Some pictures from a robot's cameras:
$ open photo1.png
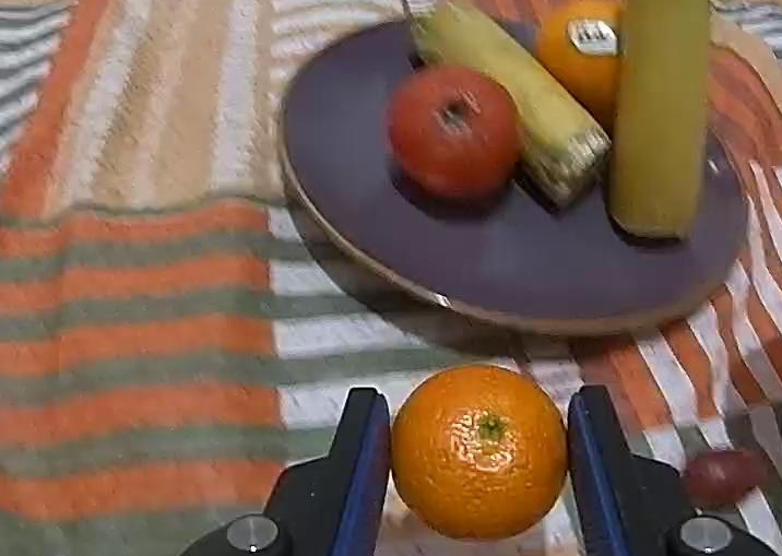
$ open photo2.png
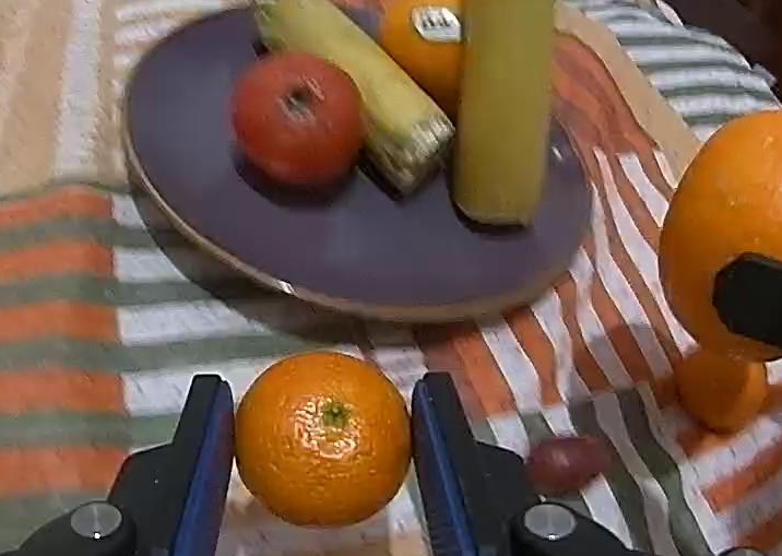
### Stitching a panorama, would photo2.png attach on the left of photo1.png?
no

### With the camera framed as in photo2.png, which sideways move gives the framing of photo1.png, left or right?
left

